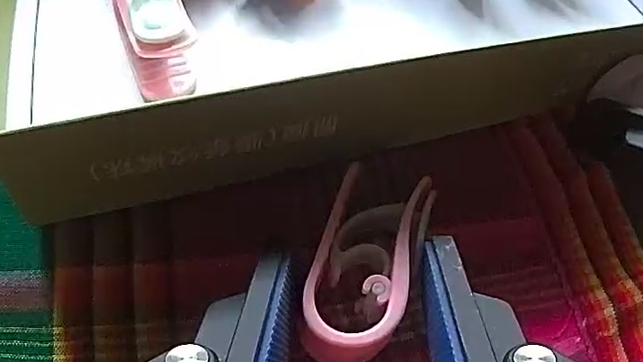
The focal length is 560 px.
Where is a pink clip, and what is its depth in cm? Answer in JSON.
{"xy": [385, 290], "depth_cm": 11.3}
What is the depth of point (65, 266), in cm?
11.8
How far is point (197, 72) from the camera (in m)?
0.16
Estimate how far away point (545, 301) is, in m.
0.13
